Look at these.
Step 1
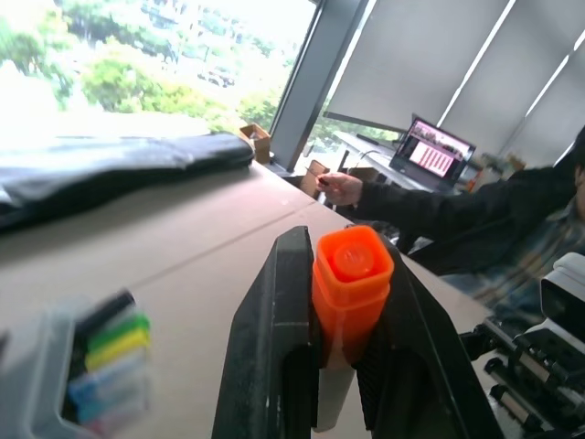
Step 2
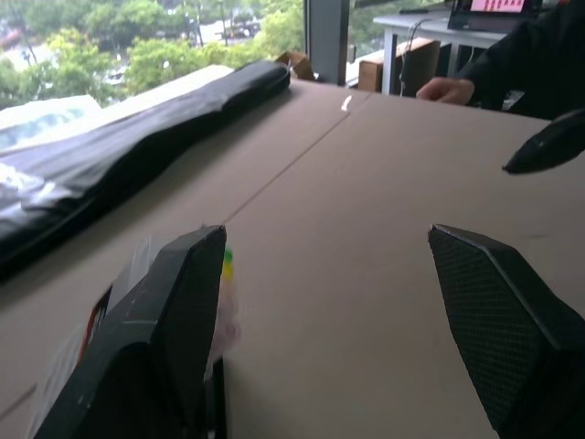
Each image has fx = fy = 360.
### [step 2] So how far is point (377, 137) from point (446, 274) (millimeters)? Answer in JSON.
{"result_mm": 415}

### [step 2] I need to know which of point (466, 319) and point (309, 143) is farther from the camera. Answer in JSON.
{"result": "point (309, 143)"}

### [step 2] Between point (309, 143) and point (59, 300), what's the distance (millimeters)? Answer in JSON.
{"result_mm": 327}

